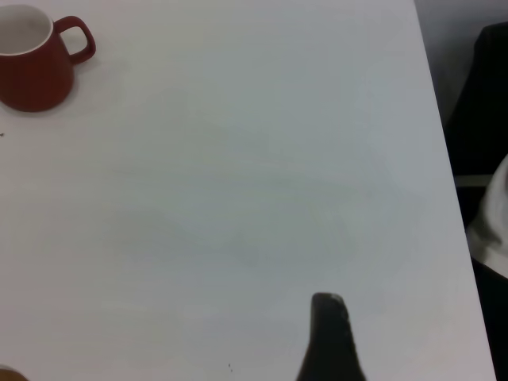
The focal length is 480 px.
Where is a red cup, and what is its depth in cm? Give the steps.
Pixel: (36, 59)
Endpoints: (48, 16), (48, 109)
Apparent size = 109 - 16 = 93 px
Physical size ≈ 10.2 cm
Depth = focal length × physical size / apparent size = 480 × 10.2 / 93 = 52.6 cm
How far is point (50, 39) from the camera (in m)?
0.501
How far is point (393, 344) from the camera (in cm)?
46.4
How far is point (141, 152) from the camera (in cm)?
54.8
